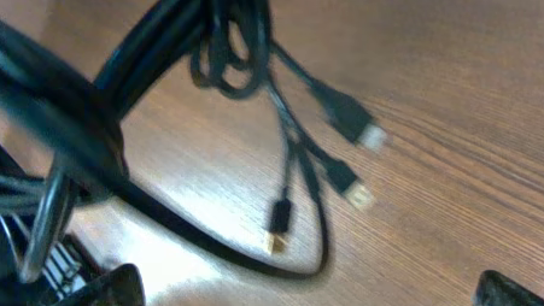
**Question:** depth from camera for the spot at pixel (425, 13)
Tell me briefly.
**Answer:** About 32.3cm.

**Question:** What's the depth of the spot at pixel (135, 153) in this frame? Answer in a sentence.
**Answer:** The depth is 56.3cm.

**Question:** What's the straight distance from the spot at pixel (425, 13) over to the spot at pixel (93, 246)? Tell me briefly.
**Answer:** Around 54.0cm.

